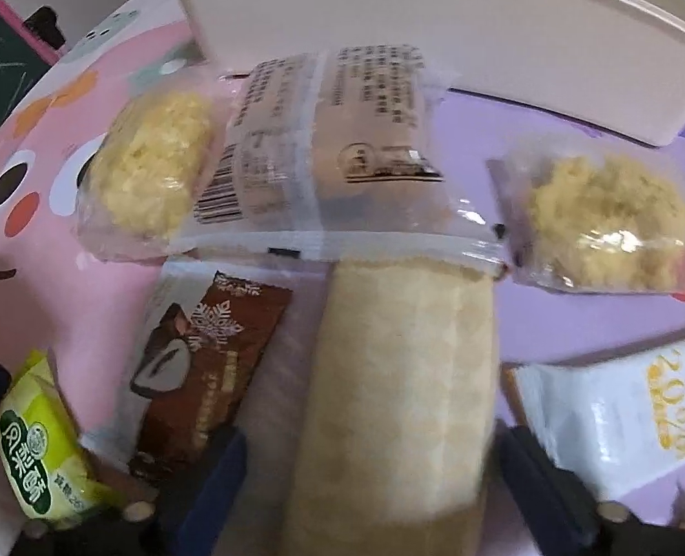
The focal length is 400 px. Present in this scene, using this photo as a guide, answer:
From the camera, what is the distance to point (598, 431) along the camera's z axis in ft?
0.30

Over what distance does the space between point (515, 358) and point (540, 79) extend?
14.7 cm

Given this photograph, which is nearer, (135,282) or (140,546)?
(140,546)

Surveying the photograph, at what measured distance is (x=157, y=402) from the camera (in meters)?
0.12

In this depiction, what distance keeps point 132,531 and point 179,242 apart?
0.321 feet

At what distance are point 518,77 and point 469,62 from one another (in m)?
0.03

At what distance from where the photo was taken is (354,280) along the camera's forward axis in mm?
129

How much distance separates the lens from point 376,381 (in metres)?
0.11

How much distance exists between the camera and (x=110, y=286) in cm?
15.2

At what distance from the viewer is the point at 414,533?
84 mm

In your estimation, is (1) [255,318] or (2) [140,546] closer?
(2) [140,546]

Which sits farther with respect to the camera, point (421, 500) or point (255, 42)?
point (255, 42)

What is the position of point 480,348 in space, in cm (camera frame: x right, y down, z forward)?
(3.9, 2.0, 10.6)

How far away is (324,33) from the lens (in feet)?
0.59

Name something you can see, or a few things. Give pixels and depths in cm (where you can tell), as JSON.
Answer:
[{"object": "white bin", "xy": [436, 28], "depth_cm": 16.1}, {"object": "clear bread bag", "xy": [333, 151]}, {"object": "brown chocolate bar packet", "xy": [207, 370], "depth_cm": 12.3}, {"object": "long tan wafer pack", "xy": [398, 417], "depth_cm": 10.1}]

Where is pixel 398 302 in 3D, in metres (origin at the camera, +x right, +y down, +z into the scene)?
(0.017, 0.008, 0.120)

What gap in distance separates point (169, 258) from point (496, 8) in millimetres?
182

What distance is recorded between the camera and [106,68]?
268 mm
